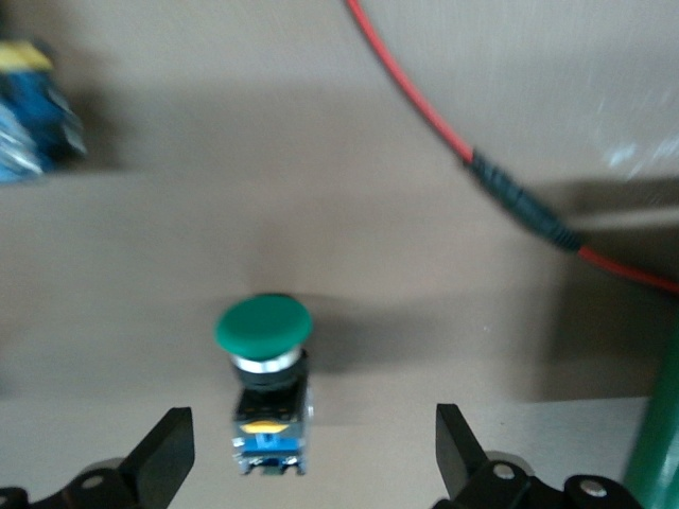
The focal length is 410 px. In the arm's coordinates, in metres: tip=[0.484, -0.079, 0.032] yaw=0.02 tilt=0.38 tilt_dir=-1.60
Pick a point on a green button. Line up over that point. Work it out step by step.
Green button: at (262, 328)
Where the gripper would land: (322, 351)
Error right in the picture ≈ -0.022 m
Error up in the picture ≈ 0.029 m
Picture right, in the arm's axes = (cos(yaw), sin(yaw)) = (cos(0.02), sin(0.02)) = (1.000, 0.020)
Picture up, in the arm's axes = (-sin(yaw), cos(yaw)) = (-0.020, 1.000)
Move = error right * picture right + error up * picture up = -0.022 * (1.000, 0.020) + 0.029 * (-0.020, 1.000) = (-0.023, 0.029) m
New position = tip + move = (0.484, -0.079) + (-0.023, 0.029) = (0.461, -0.050) m
Distance to move = sqrt((-0.023)^2 + 0.029^2) = 0.037 m
Lined up before the move (within 0.02 m)? 0.037 >= 0.02, so no
